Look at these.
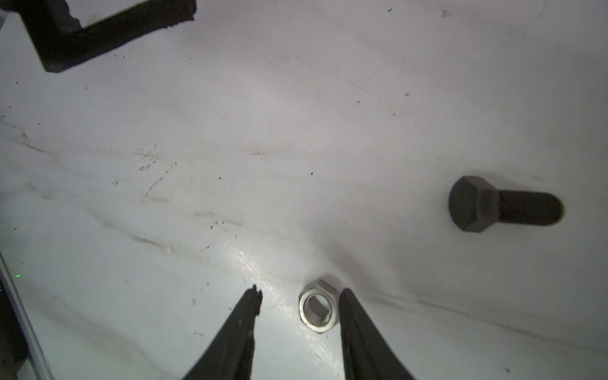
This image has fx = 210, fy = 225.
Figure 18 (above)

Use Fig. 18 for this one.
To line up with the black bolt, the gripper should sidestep right.
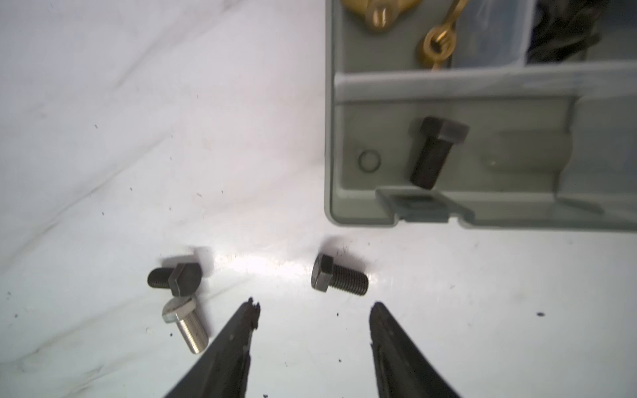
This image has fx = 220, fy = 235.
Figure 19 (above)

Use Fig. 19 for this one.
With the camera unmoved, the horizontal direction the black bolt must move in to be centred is right.
